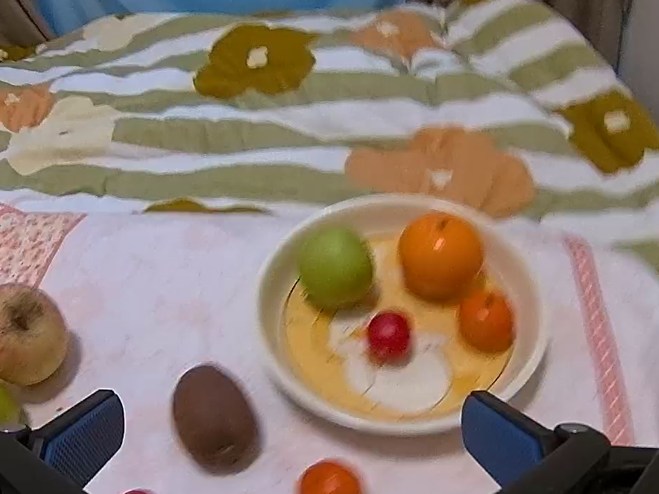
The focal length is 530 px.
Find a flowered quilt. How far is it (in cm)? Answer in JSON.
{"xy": [479, 100], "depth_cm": 82.4}
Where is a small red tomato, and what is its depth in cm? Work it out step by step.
Position in the image: (388, 331)
Edge pixels: (388, 311), (388, 361)
Span in the image = 361 − 311 = 50 px
Physical span ≈ 3.2 cm
Depth = focal length × physical span / span in the image = 530 × 3.2 / 50 = 33.9 cm
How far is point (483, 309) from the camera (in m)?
0.324
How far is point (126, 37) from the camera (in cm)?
119.1
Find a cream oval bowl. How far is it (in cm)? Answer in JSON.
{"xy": [373, 216], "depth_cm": 41.0}
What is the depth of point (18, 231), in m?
0.489
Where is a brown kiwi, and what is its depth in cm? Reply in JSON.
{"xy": [215, 424], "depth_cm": 29.3}
